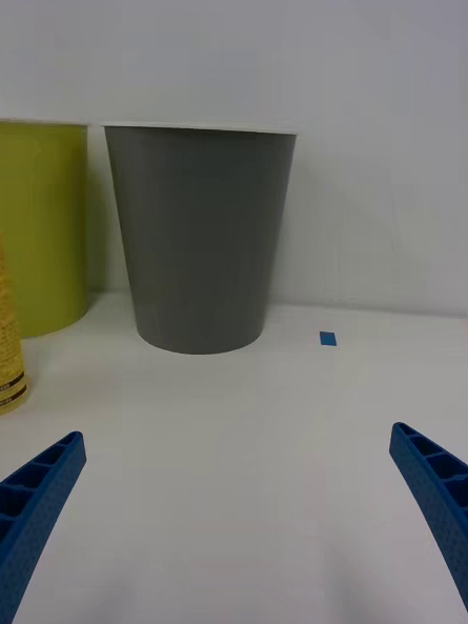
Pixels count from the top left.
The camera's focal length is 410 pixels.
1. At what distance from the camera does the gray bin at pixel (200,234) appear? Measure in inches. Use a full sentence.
The gray bin at pixel (200,234) has a depth from the camera of 15.8 in.
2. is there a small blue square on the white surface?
yes, there is
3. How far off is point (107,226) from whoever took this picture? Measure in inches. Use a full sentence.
The depth of point (107,226) is 23.4 in.
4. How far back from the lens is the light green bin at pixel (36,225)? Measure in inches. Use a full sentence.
The estimated depth of the light green bin at pixel (36,225) from the camera is 17.1 in.
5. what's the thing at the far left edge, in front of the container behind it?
a yellow cylindrical object, partly cut off
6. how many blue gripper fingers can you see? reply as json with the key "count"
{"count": 2}
